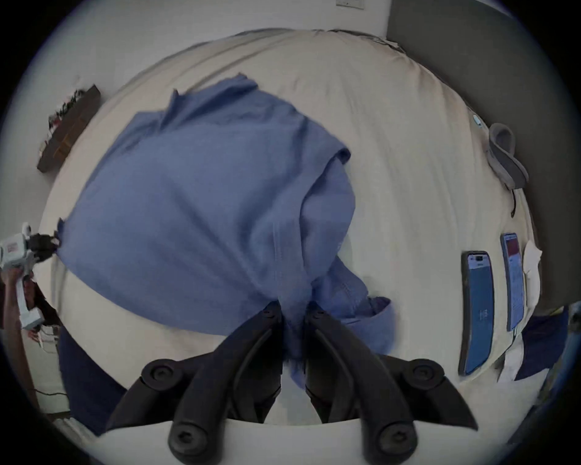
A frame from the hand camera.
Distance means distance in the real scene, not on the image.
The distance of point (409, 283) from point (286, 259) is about 112 millimeters.
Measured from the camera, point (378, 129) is 188 millimeters away.
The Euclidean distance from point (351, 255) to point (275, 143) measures 125 millimeters.
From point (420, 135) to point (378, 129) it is 79 millimeters.
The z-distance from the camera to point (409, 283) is 127 millimeters.
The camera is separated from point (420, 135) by 188 millimeters.
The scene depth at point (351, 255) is 137 millimeters.
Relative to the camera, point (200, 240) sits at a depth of 136 millimeters.
